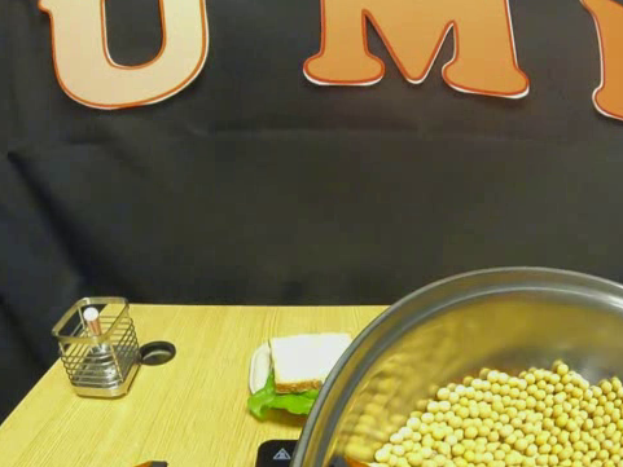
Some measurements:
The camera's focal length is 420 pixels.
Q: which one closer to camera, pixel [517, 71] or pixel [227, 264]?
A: pixel [517, 71]
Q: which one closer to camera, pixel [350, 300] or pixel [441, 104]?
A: pixel [441, 104]
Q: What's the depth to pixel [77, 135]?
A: approximately 568mm
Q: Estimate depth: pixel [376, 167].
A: approximately 572mm
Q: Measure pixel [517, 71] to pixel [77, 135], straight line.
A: approximately 675mm
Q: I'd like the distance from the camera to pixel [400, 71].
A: approximately 519mm
